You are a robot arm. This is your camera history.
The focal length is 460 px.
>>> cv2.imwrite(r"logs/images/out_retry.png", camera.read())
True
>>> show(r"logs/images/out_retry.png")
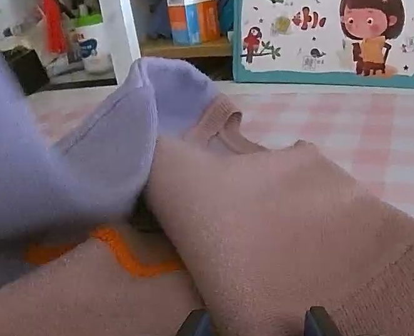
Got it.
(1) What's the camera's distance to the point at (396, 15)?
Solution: Roughly 45.9 cm from the viewpoint.
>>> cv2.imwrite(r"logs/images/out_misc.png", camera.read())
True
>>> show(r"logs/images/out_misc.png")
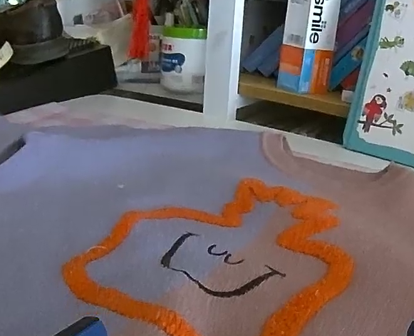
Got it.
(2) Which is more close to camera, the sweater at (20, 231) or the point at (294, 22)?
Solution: It looks like the sweater at (20, 231) is nearer.
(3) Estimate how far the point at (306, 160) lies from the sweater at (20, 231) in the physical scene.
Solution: Just about 26.1 cm.
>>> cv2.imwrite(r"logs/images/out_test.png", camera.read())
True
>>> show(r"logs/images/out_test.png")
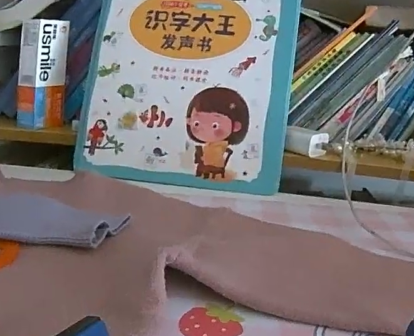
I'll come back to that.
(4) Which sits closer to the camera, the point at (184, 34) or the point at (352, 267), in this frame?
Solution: The point at (352, 267) is nearer.
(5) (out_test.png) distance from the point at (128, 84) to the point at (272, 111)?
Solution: I get 17.6 cm.
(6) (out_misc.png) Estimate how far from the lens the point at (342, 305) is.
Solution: Estimated at 22.4 cm.
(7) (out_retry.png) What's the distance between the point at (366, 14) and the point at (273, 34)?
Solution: Around 11.2 cm.
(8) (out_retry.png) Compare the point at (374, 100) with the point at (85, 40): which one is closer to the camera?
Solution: Closer: the point at (374, 100)
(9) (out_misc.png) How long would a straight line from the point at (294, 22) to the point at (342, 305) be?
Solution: About 40.6 cm.
